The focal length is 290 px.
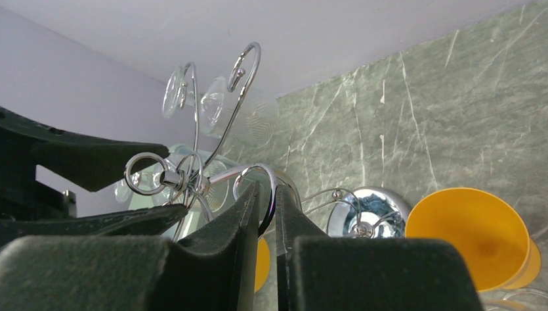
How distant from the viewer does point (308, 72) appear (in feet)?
2.050

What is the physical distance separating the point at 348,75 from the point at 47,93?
632mm

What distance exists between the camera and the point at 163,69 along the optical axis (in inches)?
28.49

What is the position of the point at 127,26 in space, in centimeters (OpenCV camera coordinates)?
(-30.4, -26.7, 59.1)

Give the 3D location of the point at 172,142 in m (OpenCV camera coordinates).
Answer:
(-0.279, -0.036, 0.785)

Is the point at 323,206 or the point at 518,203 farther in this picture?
the point at 323,206

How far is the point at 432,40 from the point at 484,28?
0.075 m

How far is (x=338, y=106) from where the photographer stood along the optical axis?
0.579m

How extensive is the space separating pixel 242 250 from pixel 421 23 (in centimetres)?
50.5

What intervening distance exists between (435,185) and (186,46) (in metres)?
0.553

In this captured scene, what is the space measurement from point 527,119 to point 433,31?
20.4 centimetres

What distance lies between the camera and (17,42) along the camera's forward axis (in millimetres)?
579

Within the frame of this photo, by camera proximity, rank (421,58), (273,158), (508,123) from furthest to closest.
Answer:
(273,158)
(421,58)
(508,123)

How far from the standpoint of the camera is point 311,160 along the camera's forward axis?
585mm

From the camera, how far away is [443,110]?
42.3cm

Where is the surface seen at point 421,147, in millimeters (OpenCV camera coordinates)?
(227, -12, 431)

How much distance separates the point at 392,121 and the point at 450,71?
0.113 meters

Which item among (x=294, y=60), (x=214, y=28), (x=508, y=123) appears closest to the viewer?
(x=508, y=123)

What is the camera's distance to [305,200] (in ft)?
1.829

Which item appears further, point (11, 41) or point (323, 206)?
point (11, 41)

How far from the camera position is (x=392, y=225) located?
410mm

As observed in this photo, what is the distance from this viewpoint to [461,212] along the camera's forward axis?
0.261 m

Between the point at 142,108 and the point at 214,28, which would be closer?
the point at 214,28
